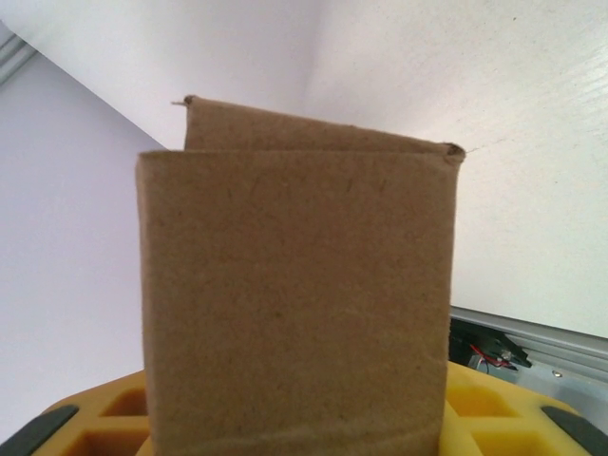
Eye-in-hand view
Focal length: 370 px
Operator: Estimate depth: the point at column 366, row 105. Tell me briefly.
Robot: Measured from the camera, the point at column 366, row 105 is 21.3 cm away.
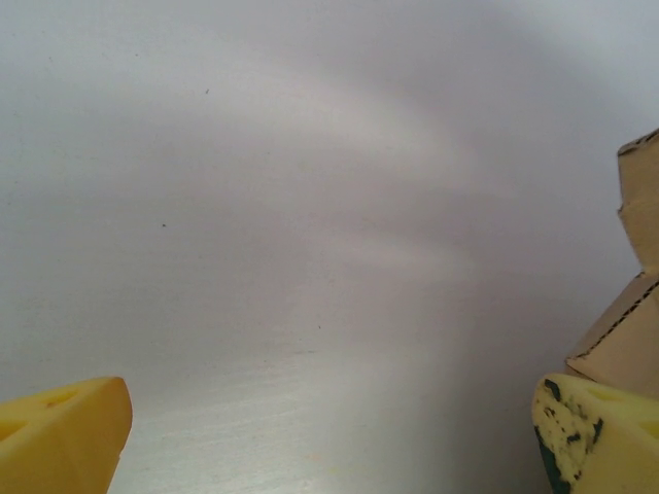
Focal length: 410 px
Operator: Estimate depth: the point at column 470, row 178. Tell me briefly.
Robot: Measured from the camera, the point at column 470, row 178 is 19.8 cm away.
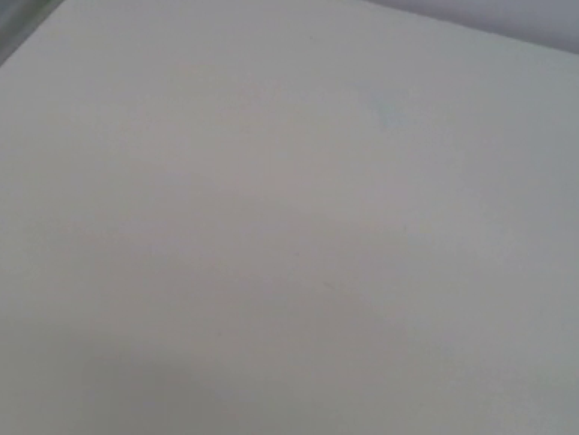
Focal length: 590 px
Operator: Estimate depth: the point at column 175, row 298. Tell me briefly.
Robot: Measured from the camera, the point at column 175, row 298 is 29.0 cm away.
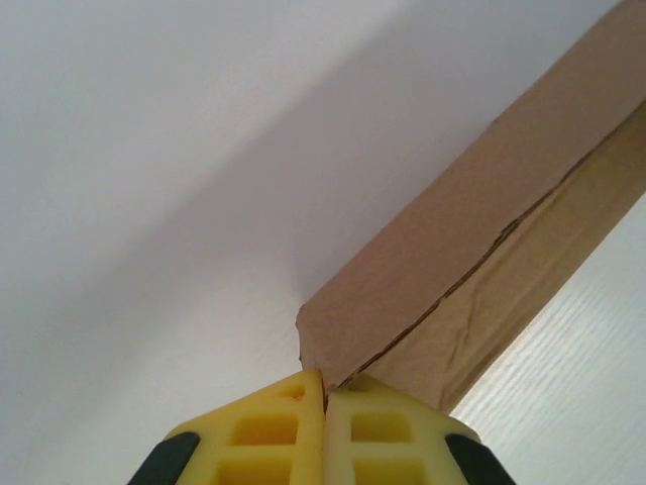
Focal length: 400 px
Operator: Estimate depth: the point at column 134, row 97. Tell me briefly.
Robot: Measured from the camera, the point at column 134, row 97 is 21.9 cm away.
